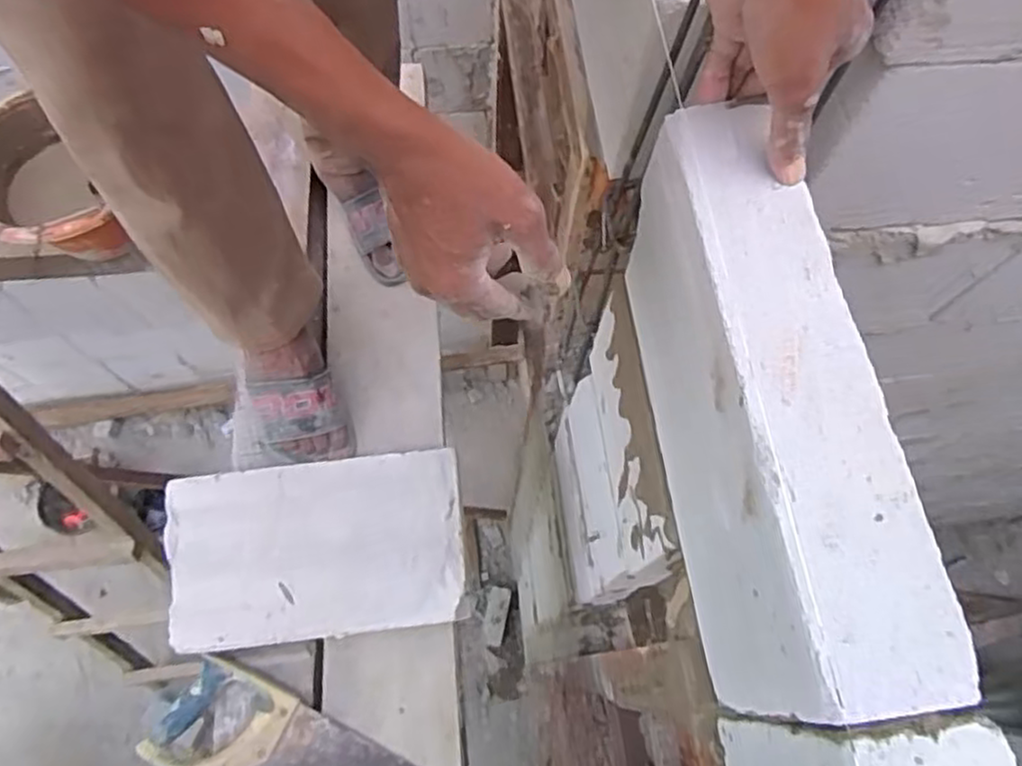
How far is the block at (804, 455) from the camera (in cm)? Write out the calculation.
Endpoints: (701, 108), (859, 728)
True size ~ 41.1 cm
Size in pixels = sqrt((859 - 701)**2 + (728 - 108)**2) = 640 px
Focal length ~ 720 px
Distance from the camera = focal length * true size / size in pixels = 720 * 41.1 / 640 = 46.2 cm
